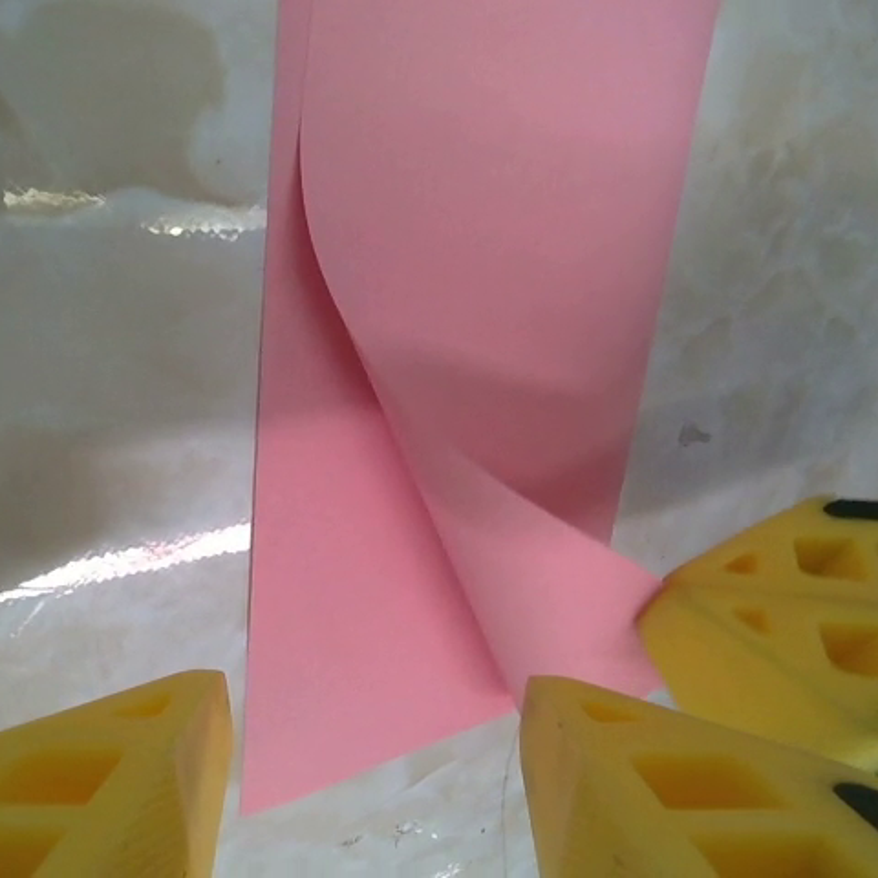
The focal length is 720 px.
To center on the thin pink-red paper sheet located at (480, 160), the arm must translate right.
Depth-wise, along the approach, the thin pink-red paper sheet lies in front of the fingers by 66 mm.
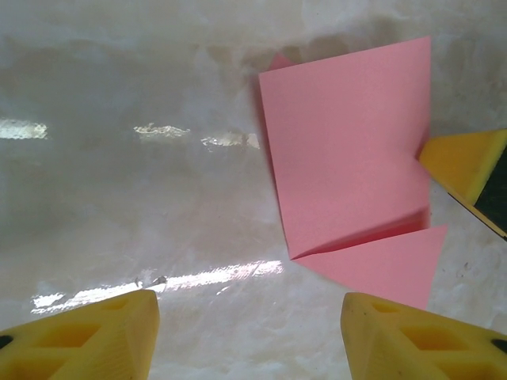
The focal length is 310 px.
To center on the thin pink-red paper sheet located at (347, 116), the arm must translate right.
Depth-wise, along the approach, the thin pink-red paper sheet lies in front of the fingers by 99 mm.
